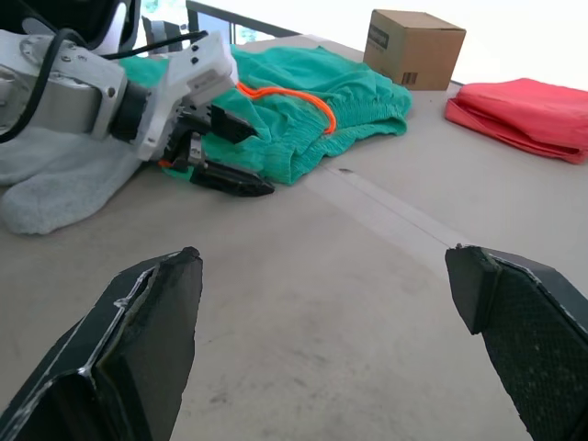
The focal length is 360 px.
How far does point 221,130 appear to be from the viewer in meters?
0.334

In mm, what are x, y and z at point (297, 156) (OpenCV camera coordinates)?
(3, -58, 336)

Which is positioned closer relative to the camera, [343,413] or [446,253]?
[446,253]

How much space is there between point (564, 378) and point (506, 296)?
1.9 cm

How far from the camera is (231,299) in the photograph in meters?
0.220

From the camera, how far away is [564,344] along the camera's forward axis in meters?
0.061

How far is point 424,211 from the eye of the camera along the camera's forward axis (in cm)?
30.1

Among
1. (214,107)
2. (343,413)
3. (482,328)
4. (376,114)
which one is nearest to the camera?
(482,328)

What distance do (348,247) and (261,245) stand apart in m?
0.063

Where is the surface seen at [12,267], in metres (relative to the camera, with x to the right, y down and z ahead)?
(-0.185, 0.032, 0.232)

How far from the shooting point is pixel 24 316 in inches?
8.00

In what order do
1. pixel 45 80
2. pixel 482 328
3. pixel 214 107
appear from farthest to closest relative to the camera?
pixel 214 107 → pixel 45 80 → pixel 482 328

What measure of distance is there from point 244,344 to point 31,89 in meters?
0.215

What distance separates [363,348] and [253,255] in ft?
0.314

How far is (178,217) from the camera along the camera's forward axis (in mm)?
278

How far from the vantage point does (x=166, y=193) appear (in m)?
0.300

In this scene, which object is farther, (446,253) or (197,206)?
(197,206)

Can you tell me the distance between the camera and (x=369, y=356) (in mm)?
196

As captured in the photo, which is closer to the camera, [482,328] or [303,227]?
[482,328]

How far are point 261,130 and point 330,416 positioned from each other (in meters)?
0.259

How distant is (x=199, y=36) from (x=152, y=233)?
0.549 feet

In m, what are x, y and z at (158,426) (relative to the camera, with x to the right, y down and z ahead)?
(-0.025, 0.039, 0.066)

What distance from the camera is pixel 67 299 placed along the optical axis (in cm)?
21.5
